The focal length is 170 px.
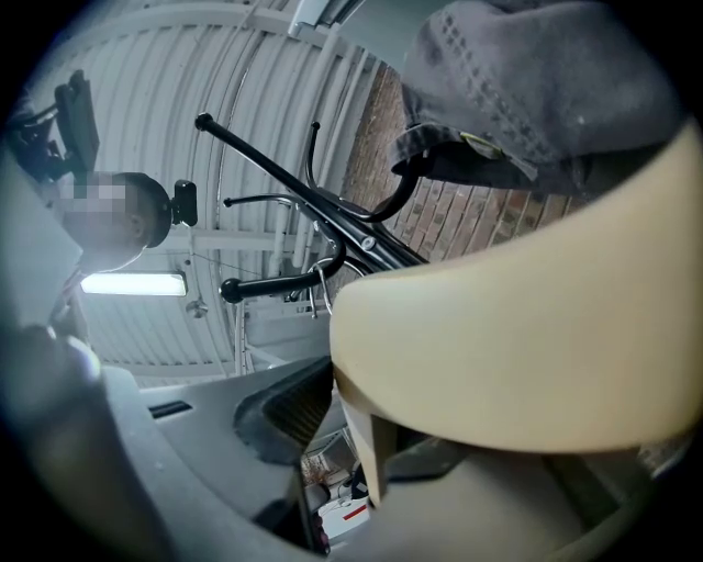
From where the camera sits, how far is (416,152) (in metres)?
0.097

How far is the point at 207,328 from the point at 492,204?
8.835 ft

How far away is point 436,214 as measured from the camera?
1.946ft

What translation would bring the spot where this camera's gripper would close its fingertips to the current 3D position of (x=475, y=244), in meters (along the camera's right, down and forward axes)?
(0.420, -0.168, 0.372)

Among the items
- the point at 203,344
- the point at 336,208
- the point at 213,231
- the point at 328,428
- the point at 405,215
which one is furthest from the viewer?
the point at 203,344

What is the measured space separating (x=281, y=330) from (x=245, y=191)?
128.7 centimetres

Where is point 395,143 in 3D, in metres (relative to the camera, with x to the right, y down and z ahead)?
(0.032, -0.098, 0.099)

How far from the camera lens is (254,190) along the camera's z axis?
1.282 metres

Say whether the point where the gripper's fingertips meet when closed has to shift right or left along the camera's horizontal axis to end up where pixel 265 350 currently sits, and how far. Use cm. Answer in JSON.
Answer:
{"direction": "left", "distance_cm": 50.2}

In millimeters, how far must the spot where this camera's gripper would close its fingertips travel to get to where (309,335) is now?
952

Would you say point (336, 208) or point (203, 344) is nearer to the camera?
point (336, 208)

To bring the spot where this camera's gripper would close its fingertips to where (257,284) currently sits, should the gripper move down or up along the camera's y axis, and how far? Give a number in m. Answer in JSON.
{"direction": "up", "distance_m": 0.048}

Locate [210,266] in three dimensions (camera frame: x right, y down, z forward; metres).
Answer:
(-1.444, -0.124, 1.387)

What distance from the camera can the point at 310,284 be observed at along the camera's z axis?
5.37 inches

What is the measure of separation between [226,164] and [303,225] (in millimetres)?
913

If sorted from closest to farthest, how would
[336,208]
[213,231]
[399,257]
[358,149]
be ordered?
[399,257] < [336,208] < [358,149] < [213,231]

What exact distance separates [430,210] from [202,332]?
266.4 centimetres

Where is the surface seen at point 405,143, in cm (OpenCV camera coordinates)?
(3.8, -9.5, 9.5)

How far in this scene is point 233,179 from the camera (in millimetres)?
1145

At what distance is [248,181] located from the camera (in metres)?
1.221

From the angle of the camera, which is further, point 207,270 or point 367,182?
point 207,270

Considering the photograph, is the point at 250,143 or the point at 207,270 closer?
the point at 250,143

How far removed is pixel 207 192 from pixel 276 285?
170.5 cm

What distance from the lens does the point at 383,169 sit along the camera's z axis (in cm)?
83.5

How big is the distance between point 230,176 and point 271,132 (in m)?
0.527

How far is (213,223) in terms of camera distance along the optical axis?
1234mm

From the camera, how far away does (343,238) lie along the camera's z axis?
15.8 centimetres
